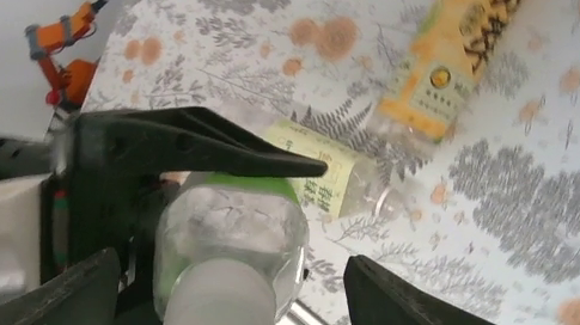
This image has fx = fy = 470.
In a mirrored, selfie-style preview of this shot, which way from the white bottle cap at <217, 317> is the yellow-orange bottle at <462, 30>: right or left?
(A) right (B) left
B
After rotating the picture a whole turn, is the white bottle cap at <217, 317> on the left or right of the yellow-orange bottle at <462, 30>?
(A) right (B) left
B
Suppose a lens blur is added that grows stronger with distance from the camera. Which of the yellow-orange bottle at <462, 30> or the white bottle cap at <217, 317> would be less blurred?
(A) the yellow-orange bottle (B) the white bottle cap
B
